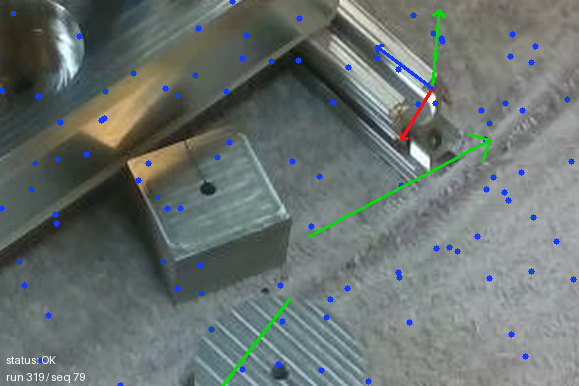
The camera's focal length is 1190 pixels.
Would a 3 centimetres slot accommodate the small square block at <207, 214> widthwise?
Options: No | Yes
No
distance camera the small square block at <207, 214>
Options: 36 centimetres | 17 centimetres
36 centimetres
